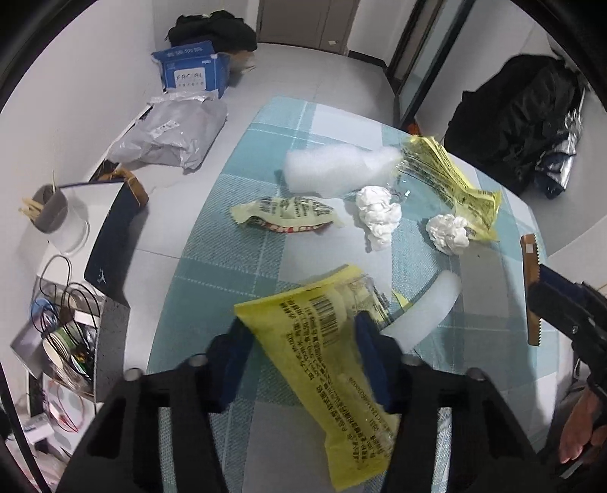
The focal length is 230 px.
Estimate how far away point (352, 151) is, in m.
0.141
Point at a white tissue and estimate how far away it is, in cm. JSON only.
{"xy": [445, 230], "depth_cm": 15.3}
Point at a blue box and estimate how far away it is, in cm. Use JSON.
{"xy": [184, 74], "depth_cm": 71.1}
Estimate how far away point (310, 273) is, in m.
0.142
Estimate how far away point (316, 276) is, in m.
0.142
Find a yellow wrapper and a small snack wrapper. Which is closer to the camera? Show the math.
Yellow wrapper: pixel (304, 327), depth ≈ 11.1 cm
Small snack wrapper: pixel (279, 214), depth ≈ 14.2 cm
Depths: 11.1 < 14.2
Answer: yellow wrapper
